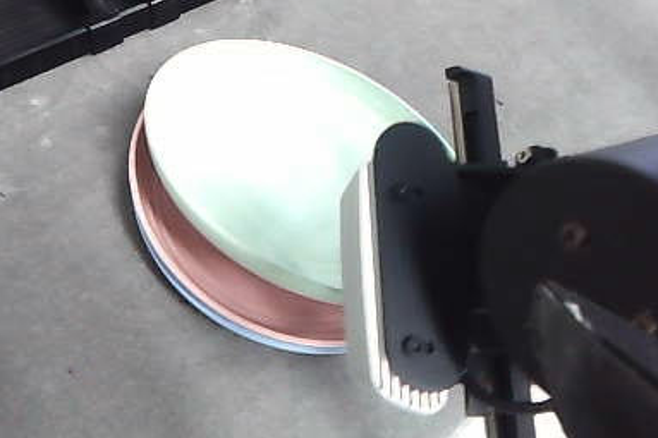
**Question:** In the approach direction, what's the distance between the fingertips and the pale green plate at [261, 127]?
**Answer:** 0.332 m

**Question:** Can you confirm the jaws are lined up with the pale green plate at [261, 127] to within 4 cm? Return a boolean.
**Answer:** False

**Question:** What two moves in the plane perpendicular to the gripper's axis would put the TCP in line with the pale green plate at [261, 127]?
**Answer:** Right: 0.008 m, down: 0.095 m

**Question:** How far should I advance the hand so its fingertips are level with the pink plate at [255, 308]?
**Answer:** 0.249 m

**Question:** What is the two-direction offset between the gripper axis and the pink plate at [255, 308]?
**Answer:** Right: 0.003 m, down: 0.166 m

